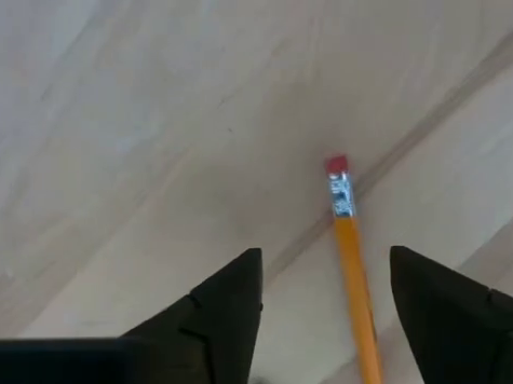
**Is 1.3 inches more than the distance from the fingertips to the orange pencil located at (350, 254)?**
yes

